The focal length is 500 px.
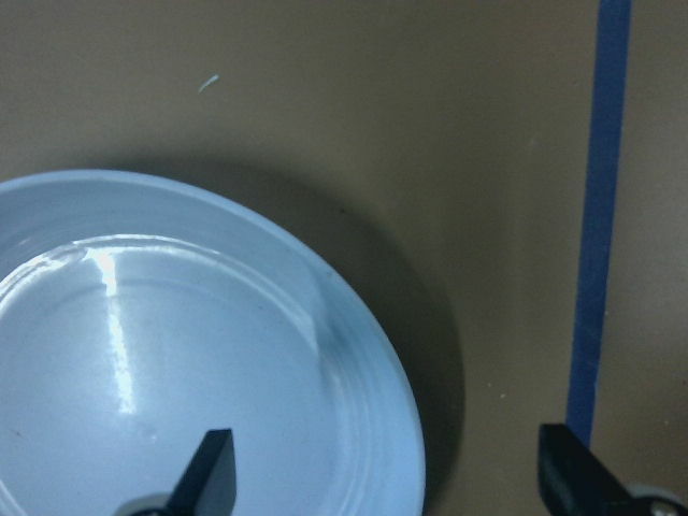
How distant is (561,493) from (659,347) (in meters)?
0.074

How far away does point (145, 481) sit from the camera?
0.191 m

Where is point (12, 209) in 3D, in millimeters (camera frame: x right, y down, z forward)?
(-104, -15, 155)

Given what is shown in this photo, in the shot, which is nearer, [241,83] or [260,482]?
[241,83]

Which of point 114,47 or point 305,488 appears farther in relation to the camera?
point 305,488

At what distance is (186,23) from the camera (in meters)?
0.157

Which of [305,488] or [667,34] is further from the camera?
[305,488]

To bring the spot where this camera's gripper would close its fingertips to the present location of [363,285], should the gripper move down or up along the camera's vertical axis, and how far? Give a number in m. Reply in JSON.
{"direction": "up", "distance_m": 0.048}

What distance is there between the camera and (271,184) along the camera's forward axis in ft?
0.548

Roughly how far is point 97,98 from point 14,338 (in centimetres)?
9.1

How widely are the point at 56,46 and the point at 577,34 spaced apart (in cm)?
16.4

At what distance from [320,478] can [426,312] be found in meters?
0.075

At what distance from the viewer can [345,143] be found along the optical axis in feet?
0.534

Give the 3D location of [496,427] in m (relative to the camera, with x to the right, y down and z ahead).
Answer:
(0.055, 0.062, 0.182)

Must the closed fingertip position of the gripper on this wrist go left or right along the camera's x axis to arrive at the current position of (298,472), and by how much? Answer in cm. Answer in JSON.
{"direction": "left", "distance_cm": 3.0}

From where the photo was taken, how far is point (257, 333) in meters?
0.176

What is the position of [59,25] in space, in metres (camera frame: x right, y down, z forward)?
(-0.092, -0.074, 0.159)

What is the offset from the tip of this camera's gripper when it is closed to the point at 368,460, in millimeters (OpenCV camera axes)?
(-4, 15, 19)

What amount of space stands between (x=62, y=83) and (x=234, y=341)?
0.103 meters

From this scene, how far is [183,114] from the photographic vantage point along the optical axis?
16.3cm

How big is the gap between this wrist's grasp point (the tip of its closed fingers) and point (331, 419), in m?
0.027

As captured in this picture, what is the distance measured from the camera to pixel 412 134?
6.34 inches

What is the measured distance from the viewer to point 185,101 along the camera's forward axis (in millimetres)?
162

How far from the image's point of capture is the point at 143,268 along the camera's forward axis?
172mm

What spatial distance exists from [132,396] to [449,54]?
0.161m
